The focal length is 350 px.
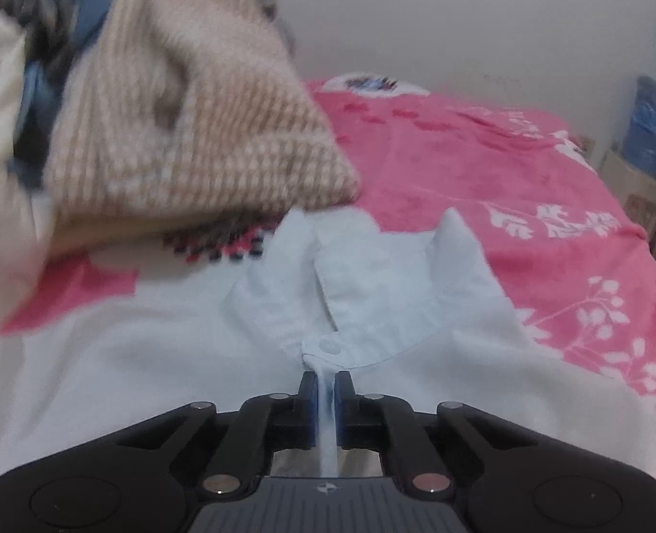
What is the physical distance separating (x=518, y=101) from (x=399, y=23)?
555 mm

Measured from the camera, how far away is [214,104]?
22.1cm

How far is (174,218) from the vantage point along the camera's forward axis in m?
0.25

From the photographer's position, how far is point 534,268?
8.74 inches

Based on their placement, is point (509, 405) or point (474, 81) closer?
point (509, 405)

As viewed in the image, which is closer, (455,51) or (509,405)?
(509,405)

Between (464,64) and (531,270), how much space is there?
1294 millimetres

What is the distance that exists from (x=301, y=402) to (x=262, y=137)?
0.748 feet

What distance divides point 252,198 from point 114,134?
11.4 cm

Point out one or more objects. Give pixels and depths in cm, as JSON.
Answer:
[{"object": "pink bedspread", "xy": [547, 181], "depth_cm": 35.0}]

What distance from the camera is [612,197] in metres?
0.34

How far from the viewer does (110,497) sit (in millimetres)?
44

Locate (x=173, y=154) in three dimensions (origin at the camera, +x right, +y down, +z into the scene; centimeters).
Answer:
(-9.8, -7.2, 20.7)

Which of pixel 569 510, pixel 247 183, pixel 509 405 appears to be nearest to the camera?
pixel 569 510

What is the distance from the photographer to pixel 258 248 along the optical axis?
25.2 cm

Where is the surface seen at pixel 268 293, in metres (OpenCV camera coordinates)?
(-0.032, 0.015, 0.195)

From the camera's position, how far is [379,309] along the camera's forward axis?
176 mm

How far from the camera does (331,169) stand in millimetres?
292
